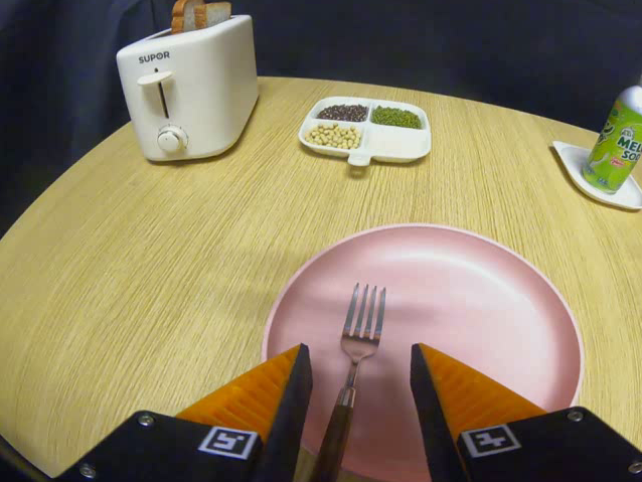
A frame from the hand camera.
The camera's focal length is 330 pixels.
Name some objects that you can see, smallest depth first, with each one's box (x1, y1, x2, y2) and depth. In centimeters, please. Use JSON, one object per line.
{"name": "white toaster", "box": [117, 15, 259, 161], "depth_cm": 27.5}
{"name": "white divided dish", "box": [298, 97, 432, 167], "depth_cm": 36.6}

